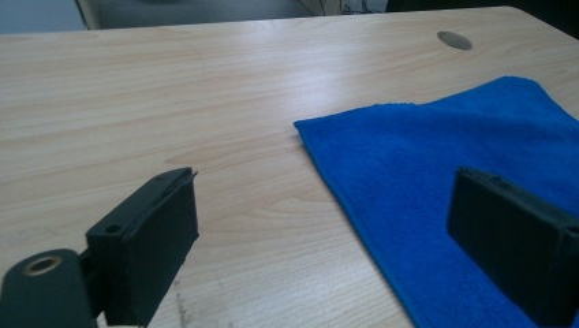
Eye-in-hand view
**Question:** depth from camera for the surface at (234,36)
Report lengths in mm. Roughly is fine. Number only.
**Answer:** 313

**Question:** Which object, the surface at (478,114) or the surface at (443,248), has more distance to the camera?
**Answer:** surface at (478,114)

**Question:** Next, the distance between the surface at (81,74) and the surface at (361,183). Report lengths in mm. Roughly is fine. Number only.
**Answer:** 237

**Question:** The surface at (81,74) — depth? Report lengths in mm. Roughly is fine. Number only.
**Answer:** 238

